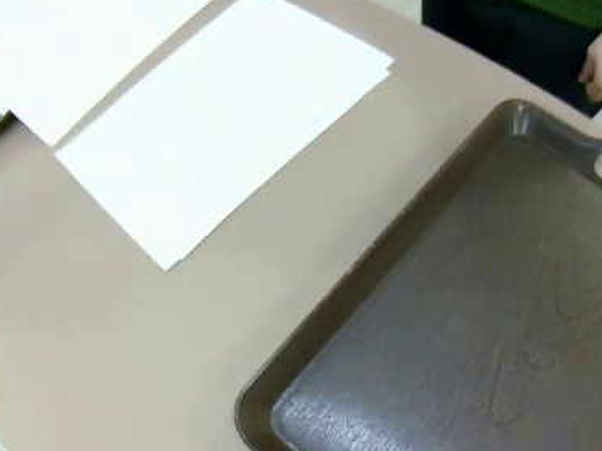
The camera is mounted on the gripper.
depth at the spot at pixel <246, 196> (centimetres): 55
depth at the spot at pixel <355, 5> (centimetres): 64
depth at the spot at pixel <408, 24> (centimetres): 60
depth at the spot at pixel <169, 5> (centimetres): 71
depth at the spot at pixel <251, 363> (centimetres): 47
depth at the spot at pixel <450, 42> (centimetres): 57
